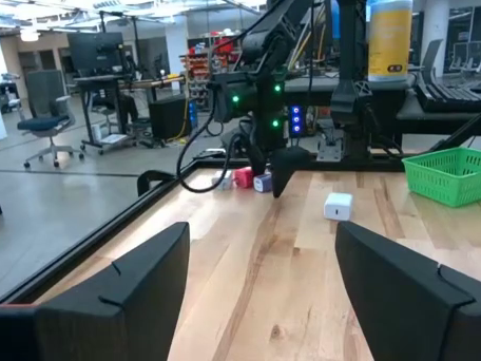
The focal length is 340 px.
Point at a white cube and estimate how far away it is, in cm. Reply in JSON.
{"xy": [340, 201], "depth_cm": 52.2}
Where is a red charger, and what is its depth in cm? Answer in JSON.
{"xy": [244, 176], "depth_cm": 68.1}
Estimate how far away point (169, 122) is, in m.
4.628
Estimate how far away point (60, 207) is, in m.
2.877
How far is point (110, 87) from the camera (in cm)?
392.4
